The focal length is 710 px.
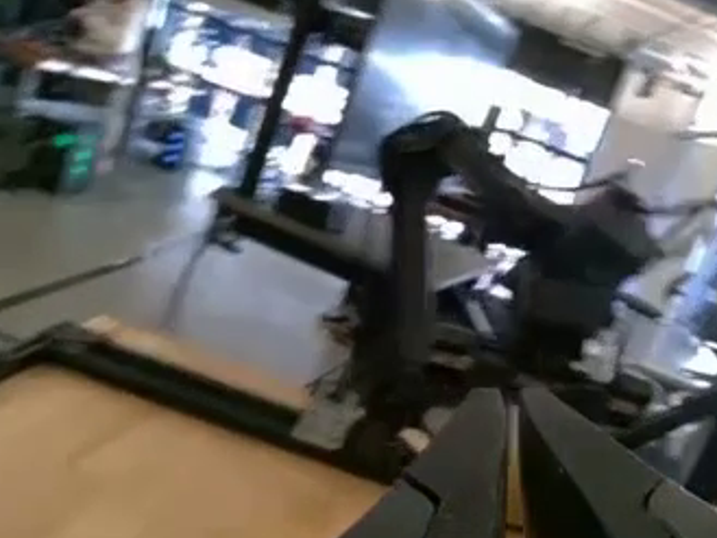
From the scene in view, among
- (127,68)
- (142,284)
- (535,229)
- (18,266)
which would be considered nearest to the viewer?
(535,229)

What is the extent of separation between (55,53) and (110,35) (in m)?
0.417

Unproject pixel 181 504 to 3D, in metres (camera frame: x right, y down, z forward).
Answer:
(-0.150, 0.203, 0.622)

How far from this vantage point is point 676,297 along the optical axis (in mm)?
4698

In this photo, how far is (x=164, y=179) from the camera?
20.286ft

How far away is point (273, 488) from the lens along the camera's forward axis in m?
0.689

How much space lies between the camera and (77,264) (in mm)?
3813

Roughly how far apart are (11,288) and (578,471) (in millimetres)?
3514

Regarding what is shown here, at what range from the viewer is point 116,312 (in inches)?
132.59

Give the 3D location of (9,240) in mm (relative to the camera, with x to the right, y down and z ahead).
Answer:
(-1760, -140, 3818)

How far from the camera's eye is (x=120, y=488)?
0.616 metres

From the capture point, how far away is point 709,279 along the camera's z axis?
4661 millimetres

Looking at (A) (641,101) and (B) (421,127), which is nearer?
(B) (421,127)

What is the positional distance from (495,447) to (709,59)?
5.543 meters

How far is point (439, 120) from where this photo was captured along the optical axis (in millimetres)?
789

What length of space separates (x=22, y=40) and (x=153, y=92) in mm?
988

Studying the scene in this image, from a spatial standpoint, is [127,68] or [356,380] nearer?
[356,380]

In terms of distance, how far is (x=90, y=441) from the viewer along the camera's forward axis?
0.673m

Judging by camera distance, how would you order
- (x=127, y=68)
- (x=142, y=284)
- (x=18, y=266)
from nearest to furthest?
(x=18, y=266), (x=142, y=284), (x=127, y=68)

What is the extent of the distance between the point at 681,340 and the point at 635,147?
1.463 m

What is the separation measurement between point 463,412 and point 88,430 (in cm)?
66.4

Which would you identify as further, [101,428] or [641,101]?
[641,101]

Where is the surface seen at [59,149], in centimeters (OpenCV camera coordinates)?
(-198.5, -80.2, 502.1)
